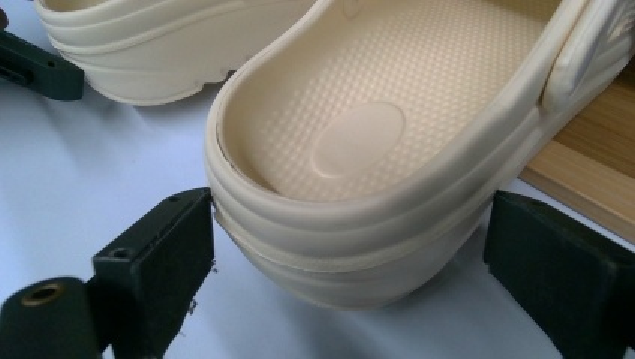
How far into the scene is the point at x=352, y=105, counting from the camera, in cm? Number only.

13.5

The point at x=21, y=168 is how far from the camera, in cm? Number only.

19.1

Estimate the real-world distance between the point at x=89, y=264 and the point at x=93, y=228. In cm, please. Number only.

2.0

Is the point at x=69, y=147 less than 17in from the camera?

yep

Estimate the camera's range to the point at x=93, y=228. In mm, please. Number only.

160

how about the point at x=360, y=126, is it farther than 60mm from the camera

yep

